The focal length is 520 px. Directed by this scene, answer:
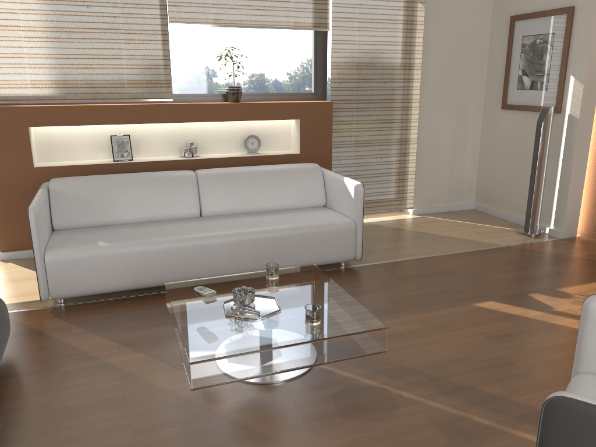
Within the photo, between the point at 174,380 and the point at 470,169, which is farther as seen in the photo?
the point at 470,169

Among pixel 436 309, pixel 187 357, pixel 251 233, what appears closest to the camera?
pixel 187 357

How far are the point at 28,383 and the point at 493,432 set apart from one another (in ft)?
6.94

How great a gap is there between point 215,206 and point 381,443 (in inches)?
95.3

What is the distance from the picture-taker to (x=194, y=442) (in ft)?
6.75

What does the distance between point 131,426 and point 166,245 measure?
1.43 meters

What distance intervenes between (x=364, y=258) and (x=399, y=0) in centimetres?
253

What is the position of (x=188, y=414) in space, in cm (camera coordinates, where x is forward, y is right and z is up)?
(223, -47, -82)

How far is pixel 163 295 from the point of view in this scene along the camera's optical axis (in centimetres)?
346

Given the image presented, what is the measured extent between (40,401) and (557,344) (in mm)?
2620

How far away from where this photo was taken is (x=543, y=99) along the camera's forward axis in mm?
4745

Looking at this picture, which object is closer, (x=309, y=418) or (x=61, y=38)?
(x=309, y=418)

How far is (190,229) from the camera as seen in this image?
3.64 m

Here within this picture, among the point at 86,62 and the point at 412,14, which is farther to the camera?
the point at 412,14

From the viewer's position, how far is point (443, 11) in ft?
16.7

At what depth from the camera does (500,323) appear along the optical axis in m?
3.05

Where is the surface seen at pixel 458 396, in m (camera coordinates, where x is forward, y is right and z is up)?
(2.35, 0.73, -0.79)

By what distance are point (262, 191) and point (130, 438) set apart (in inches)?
93.9

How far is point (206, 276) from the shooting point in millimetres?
3536

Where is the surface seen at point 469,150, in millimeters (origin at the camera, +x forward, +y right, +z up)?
(5597, 1865, 792)

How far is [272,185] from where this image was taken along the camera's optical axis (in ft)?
13.7

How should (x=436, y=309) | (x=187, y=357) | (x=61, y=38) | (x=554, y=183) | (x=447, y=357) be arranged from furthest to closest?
(x=554, y=183), (x=61, y=38), (x=436, y=309), (x=447, y=357), (x=187, y=357)

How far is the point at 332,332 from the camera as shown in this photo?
7.60ft
